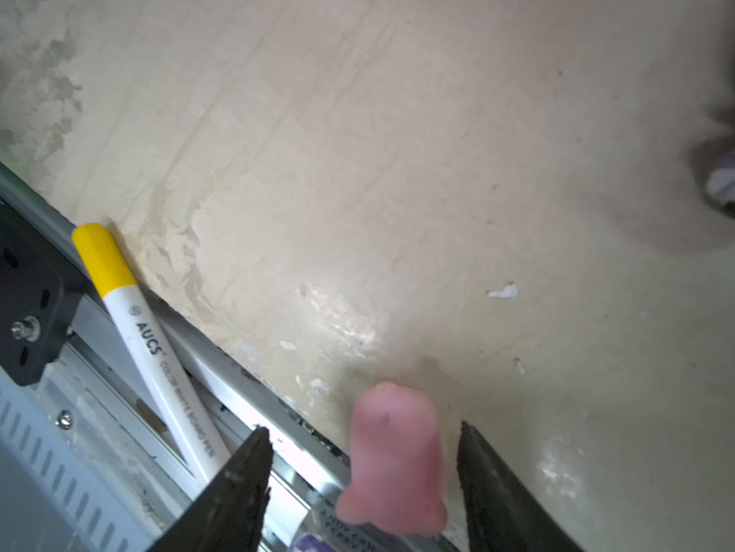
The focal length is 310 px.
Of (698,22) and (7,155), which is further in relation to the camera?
(7,155)

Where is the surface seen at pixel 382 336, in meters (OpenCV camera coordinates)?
(0.006, 0.021, 0.118)

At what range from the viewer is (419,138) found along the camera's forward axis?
111 millimetres

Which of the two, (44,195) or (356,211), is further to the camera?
(44,195)

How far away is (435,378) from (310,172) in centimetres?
8.8

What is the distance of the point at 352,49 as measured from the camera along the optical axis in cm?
11.7

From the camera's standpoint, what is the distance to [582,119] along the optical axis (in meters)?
0.10

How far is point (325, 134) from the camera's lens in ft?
0.40

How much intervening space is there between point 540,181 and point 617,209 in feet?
0.08

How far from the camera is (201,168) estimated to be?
0.14m

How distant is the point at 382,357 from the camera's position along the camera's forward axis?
0.389 ft

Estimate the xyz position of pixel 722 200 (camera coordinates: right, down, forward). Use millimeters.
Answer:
(96, -19, 84)

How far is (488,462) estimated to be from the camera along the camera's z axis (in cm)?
7.8

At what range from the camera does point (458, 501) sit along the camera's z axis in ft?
0.37

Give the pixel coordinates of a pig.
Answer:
[395,459]

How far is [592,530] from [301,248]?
5.26 inches

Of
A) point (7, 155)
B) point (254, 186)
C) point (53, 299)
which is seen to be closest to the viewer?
point (254, 186)

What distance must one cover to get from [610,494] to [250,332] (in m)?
0.14
